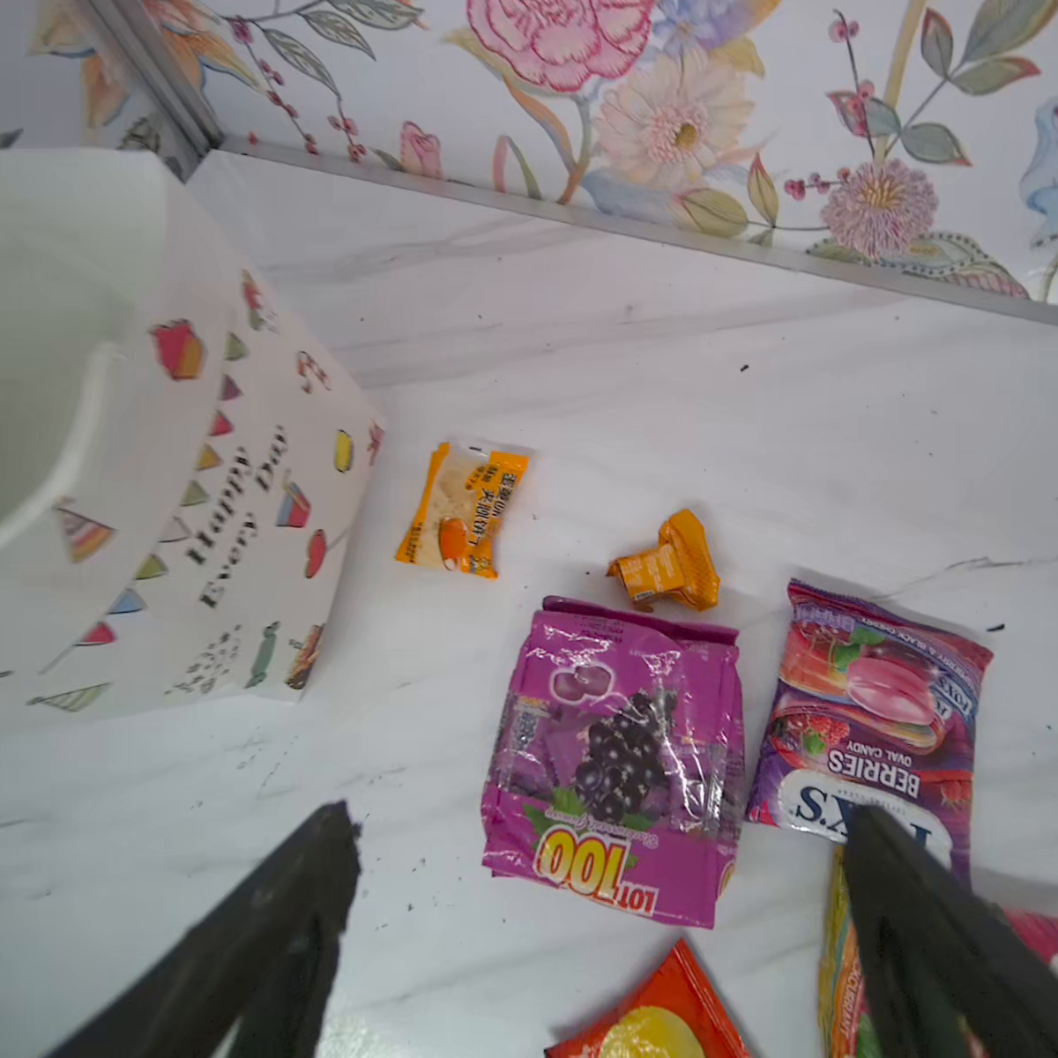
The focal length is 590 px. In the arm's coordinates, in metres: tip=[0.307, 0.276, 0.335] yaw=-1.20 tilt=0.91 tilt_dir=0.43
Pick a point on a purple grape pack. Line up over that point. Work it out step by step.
Purple grape pack: pixel (618, 755)
Spot straight below the gripper: (625, 809)
Offset right in the image ≈ -0.002 m
Offset up in the image ≈ 0.027 m
Image right, in the arm's axes = (cos(yaw), sin(yaw)) = (cos(-1.20), sin(-1.20)) = (0.362, -0.932)
Image up, in the arm's axes = (-sin(yaw), cos(yaw)) = (0.932, 0.362)
Move = offset right × image right + offset up × image up = -0.002 × (0.362, -0.932) + 0.027 × (0.932, 0.362) = (0.024, 0.012) m
New position = tip + move = (0.307, 0.276) + (0.024, 0.012) = (0.331, 0.288) m
Length of the move = √(0.024² + 0.012²) = 0.027 m
Already lined up (within 0.02 m)? 0.027 ≥ 0.02, so no
